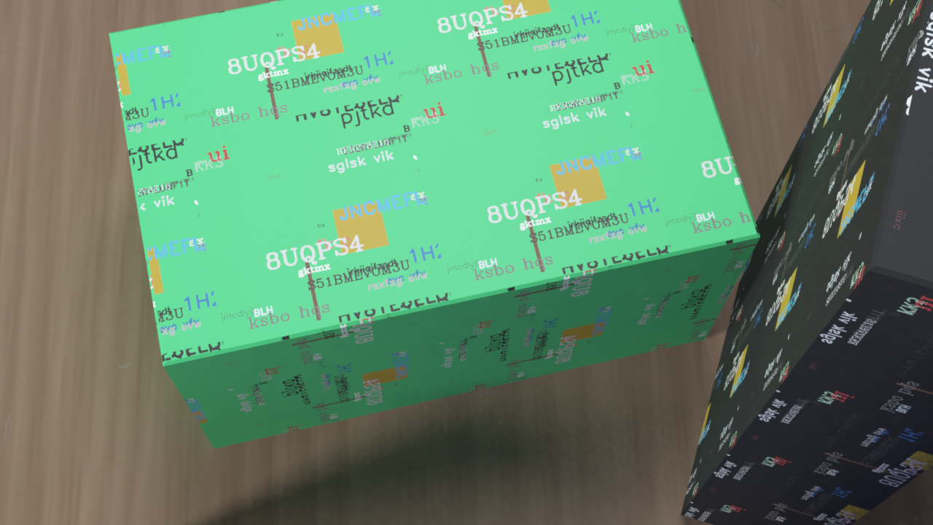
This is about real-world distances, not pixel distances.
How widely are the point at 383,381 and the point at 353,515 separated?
0.146 ft

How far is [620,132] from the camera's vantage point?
363 mm

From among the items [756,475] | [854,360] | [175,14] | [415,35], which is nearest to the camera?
[854,360]

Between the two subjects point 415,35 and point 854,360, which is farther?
point 415,35

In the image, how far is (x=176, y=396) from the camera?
0.420 meters

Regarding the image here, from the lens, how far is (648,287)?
0.370 metres

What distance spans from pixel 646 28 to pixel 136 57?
0.136m

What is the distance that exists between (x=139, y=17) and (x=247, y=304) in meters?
0.165

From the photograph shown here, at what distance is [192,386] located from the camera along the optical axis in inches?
14.05

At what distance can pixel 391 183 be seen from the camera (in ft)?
1.170

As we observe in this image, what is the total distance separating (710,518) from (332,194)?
0.146 meters

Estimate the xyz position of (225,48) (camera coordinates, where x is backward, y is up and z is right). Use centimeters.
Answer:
(-37.0, 5.7, -6.4)

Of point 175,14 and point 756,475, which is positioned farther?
point 175,14

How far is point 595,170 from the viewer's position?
0.359m

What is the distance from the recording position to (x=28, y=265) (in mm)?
435

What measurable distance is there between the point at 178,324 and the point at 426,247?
6.4 centimetres

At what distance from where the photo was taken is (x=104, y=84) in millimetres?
459

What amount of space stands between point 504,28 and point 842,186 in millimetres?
123

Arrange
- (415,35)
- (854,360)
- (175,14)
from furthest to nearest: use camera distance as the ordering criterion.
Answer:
(175,14) → (415,35) → (854,360)

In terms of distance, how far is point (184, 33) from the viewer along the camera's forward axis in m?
0.372

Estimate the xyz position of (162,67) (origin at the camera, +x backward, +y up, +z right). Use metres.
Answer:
(-0.368, 0.051, -0.080)

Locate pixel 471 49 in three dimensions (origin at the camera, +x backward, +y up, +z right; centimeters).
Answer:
(-37.2, 5.7, 0.1)
